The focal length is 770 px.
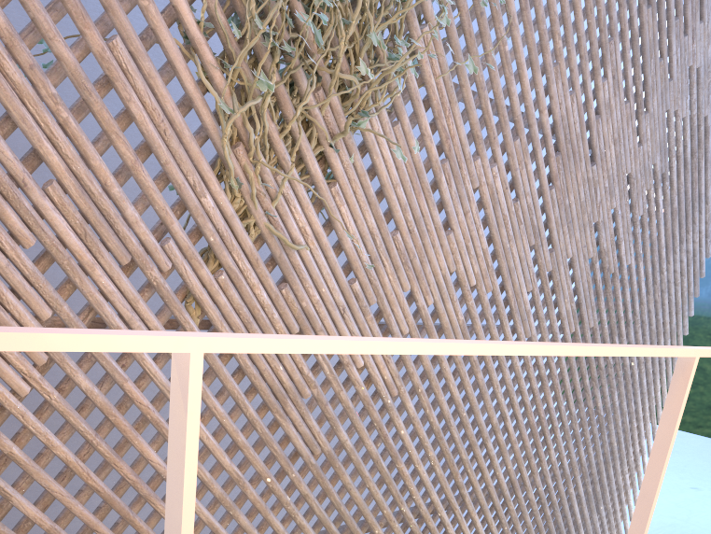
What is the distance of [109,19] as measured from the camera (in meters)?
1.94

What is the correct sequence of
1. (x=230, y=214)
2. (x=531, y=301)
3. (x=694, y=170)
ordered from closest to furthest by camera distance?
(x=230, y=214), (x=531, y=301), (x=694, y=170)

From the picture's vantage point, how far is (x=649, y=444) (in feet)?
16.4

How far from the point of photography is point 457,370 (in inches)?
123

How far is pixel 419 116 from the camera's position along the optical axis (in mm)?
2726

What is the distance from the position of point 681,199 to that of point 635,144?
2.47 feet

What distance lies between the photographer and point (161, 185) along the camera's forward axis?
2.06 meters

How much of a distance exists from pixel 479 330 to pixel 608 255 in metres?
1.10

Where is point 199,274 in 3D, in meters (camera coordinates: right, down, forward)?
(-0.40, 0.02, 2.10)

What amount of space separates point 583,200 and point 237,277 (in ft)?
6.46

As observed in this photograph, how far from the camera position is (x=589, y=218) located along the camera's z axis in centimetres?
374

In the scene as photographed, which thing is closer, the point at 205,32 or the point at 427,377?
the point at 205,32

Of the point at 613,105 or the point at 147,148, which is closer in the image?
the point at 147,148

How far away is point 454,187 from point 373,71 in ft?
1.61

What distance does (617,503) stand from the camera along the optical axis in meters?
4.75

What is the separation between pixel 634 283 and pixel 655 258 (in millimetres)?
236

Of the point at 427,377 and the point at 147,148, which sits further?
the point at 427,377

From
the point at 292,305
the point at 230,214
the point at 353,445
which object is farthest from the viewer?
the point at 353,445

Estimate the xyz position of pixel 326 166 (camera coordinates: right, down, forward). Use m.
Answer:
(-0.09, -0.27, 2.50)

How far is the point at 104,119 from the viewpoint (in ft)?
6.14

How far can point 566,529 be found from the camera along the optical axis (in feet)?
14.3

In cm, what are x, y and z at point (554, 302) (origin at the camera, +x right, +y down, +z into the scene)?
(92, 17, 377)

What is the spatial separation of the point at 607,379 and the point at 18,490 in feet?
11.4
